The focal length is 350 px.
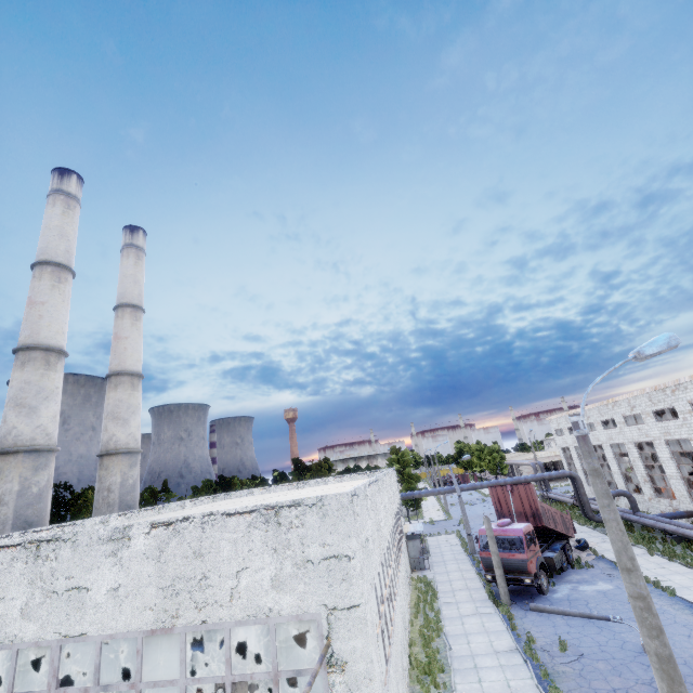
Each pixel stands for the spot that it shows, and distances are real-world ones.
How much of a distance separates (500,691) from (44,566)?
16450 millimetres

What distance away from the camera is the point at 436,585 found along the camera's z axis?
959 inches

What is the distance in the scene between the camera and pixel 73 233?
25500mm

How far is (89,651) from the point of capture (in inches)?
582

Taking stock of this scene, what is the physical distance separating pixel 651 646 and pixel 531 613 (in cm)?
1599

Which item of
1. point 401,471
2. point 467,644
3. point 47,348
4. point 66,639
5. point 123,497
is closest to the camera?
point 66,639

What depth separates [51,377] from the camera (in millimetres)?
21562

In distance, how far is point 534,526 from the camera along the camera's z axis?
23734 millimetres

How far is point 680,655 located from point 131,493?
31.3 metres

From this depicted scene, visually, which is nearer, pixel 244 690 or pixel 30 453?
pixel 244 690

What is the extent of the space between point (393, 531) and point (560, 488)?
5229 centimetres

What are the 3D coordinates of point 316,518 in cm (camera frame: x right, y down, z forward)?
(-84, 484, 978)

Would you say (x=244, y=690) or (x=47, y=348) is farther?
(x=47, y=348)

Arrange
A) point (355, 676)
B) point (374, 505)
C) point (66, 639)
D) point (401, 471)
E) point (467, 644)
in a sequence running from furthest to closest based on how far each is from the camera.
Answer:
point (401, 471), point (467, 644), point (374, 505), point (66, 639), point (355, 676)

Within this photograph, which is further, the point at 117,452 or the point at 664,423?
the point at 664,423

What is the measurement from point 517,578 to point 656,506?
2342 centimetres

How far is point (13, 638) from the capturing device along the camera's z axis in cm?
1029

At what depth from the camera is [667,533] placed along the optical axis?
27.7 meters

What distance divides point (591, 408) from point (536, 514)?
24.1 m

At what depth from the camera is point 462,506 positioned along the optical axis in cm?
3180

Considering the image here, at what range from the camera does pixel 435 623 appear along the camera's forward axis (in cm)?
1795

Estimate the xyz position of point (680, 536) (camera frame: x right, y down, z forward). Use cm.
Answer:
(2338, 1330, 2425)

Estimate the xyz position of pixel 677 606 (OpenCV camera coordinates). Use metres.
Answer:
(16.08, 12.66, 16.84)
